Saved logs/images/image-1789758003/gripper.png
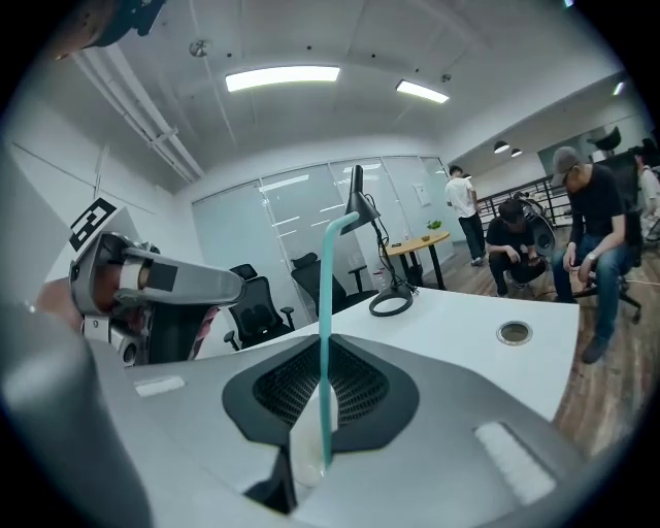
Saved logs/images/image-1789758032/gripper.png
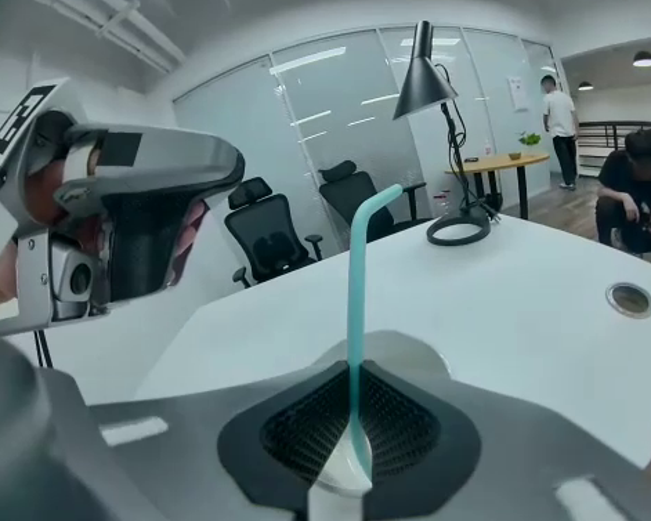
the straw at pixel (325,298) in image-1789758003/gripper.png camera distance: 0.11 m
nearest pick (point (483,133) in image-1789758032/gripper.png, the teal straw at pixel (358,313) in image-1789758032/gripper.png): the teal straw at pixel (358,313) in image-1789758032/gripper.png
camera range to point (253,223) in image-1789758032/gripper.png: 1.61 m
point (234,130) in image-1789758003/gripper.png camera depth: 1.82 m
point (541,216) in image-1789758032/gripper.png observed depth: 1.52 m
